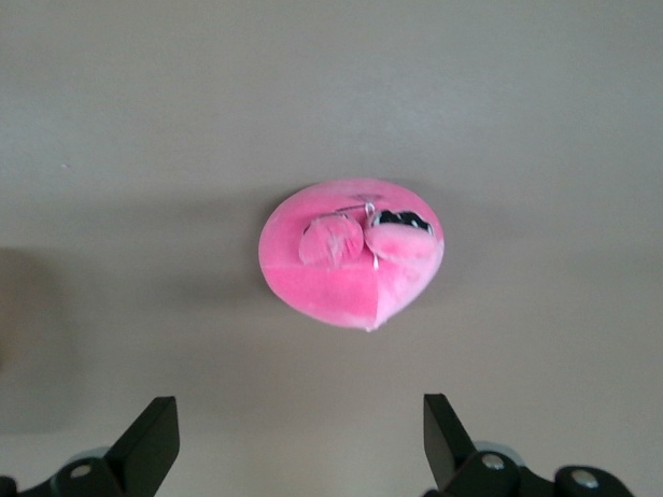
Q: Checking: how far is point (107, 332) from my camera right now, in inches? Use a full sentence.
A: Relative to the camera, point (107, 332) sits at a depth of 20.4in.
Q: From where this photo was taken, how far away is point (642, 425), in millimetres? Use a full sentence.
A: The distance from the camera to point (642, 425) is 552mm.
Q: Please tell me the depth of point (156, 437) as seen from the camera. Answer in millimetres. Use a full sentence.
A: In this image, the depth of point (156, 437) is roughly 134mm.
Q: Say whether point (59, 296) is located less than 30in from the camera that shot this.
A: Yes.
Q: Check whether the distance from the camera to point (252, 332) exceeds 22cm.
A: Yes.
